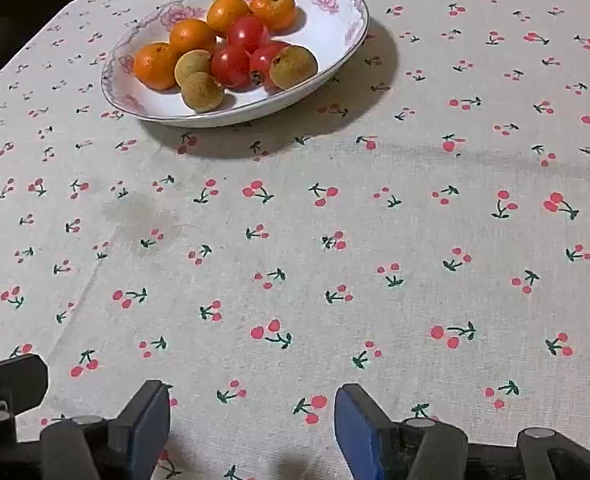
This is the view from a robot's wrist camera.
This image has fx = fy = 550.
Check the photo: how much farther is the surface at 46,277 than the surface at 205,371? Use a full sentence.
The extra depth of the surface at 46,277 over the surface at 205,371 is 5.4 cm.
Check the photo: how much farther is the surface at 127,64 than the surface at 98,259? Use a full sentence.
The extra depth of the surface at 127,64 over the surface at 98,259 is 8.0 cm.
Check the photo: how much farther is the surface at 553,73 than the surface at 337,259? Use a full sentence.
The extra depth of the surface at 553,73 over the surface at 337,259 is 5.0 cm.
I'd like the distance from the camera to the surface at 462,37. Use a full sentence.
The camera sees the surface at 462,37 at a depth of 35.5 cm.
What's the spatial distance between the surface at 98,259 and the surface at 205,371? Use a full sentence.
Measured in 3D, the distance from the surface at 98,259 to the surface at 205,371 is 10.1 cm.
